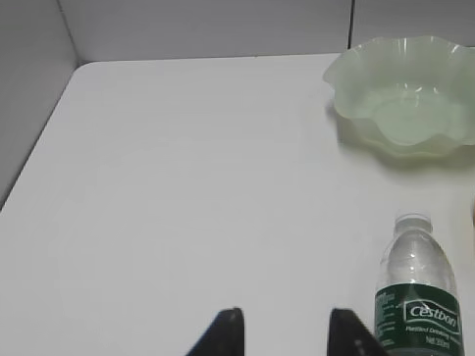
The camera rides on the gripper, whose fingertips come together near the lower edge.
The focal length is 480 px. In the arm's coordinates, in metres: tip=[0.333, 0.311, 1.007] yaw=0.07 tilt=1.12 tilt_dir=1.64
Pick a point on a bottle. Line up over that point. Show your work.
Bottle: pixel (421, 315)
Spot straight below the gripper: below the image
Offset right in the image ≈ 0.100 m
Offset up in the image ≈ 0.121 m
Image right, in the arm's axes = (cos(yaw), sin(yaw)) = (cos(0.07), sin(0.07)) = (0.998, 0.070)
Image up, in the arm's axes = (-sin(yaw), cos(yaw)) = (-0.070, 0.998)
Move = offset right × image right + offset up × image up = 0.100 × (0.998, 0.070) + 0.121 × (-0.070, 0.998) = (0.091, 0.128) m
Target = tip + move = (0.333, 0.311) + (0.091, 0.128) = (0.424, 0.439) m
Length of the move = √(0.091² + 0.128²) = 0.157 m
Lined up before moving (within 0.02 m)? 0.157 ≥ 0.02, so no
